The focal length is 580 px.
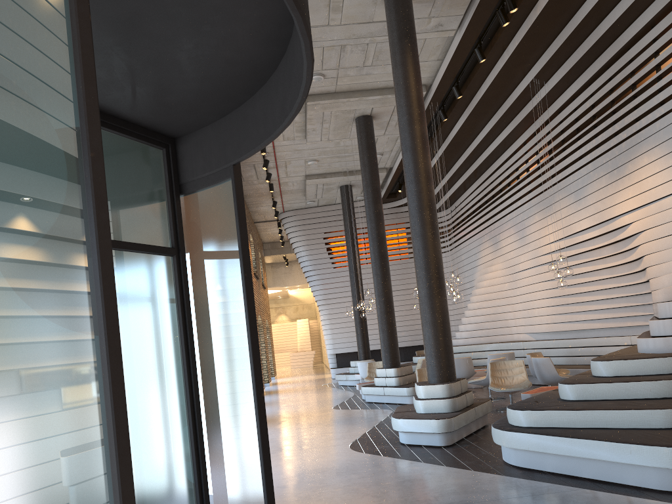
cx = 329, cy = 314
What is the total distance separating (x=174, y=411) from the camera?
3.27 metres

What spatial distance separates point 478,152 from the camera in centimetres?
1419

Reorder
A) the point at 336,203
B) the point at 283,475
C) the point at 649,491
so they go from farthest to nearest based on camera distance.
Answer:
the point at 336,203
the point at 283,475
the point at 649,491

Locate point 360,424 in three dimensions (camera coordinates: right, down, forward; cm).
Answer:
(51, 178, 934)

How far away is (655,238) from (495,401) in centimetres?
381

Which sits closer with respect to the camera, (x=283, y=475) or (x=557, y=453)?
(x=557, y=453)

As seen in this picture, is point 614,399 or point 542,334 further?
point 542,334

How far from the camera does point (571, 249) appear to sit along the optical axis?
433 inches

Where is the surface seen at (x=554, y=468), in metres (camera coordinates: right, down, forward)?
(2.03, 1.38, 5.20)

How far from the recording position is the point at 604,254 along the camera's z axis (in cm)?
1010

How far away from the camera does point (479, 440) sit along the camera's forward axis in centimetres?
713

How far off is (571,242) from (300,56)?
383 inches

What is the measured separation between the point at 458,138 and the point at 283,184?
18.7ft

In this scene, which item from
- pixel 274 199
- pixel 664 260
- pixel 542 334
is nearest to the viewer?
pixel 664 260

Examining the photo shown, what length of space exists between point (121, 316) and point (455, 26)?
798cm

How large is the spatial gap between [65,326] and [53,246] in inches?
5.1

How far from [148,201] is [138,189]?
91 mm

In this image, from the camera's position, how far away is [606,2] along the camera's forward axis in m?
7.91

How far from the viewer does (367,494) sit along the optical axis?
5.20m

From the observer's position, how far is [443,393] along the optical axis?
729 centimetres

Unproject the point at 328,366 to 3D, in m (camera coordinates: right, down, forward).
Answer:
(-0.04, 2.55, 28.42)

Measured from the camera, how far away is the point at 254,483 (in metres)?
3.25

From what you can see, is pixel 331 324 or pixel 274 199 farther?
pixel 331 324
